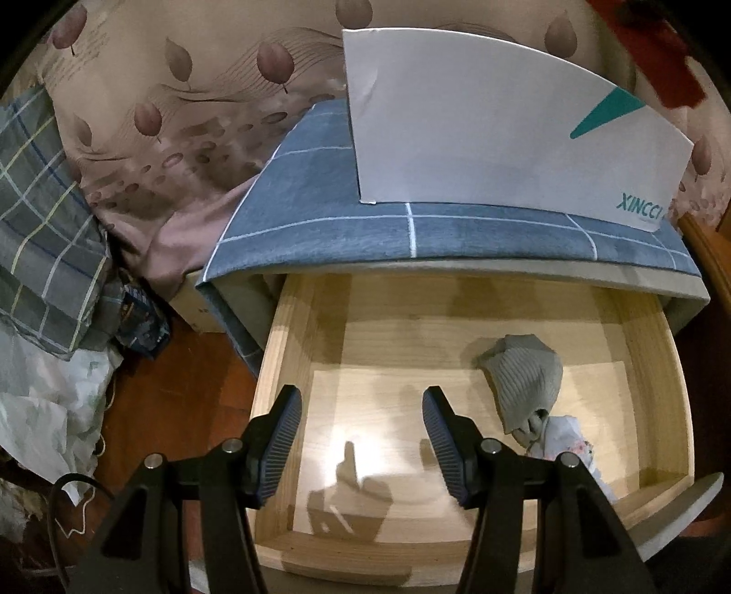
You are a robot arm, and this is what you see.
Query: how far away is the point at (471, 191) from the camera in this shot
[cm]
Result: 15.9 centimeters
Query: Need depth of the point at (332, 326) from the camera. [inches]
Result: 11.3 inches
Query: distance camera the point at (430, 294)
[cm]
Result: 29.9 centimeters
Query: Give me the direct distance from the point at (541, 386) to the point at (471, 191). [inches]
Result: 6.5 inches
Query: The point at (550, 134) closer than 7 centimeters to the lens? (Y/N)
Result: N
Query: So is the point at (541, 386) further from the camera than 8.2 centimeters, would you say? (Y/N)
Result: Y
